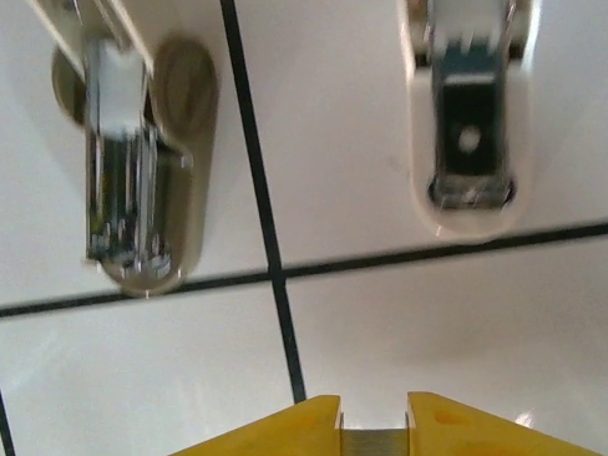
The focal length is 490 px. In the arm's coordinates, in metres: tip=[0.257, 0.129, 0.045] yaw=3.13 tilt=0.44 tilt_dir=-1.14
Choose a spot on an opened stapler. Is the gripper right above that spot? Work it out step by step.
Opened stapler: pixel (464, 85)
Going straight down, the gripper lands at: (399, 362)
Error right in the image ≈ 0.017 m
Error up in the image ≈ 0.064 m
Image right, in the arm's axes = (cos(yaw), sin(yaw)) = (cos(3.13), sin(3.13)) = (-1.000, 0.012)
Image up, in the arm's axes = (-sin(yaw), cos(yaw)) = (-0.012, -1.000)
Move = error right × image right + error up × image up = 0.017 × (-1.000, 0.012) + 0.064 × (-0.012, -1.000) = (-0.018, -0.064) m
New position = tip + move = (0.257, 0.129) + (-0.018, -0.064) = (0.239, 0.065) m
Distance to move = √((-0.018)² + (-0.064)²) = 0.066 m
Lined up (within 0.02 m)? 0.066 ≥ 0.02, so no
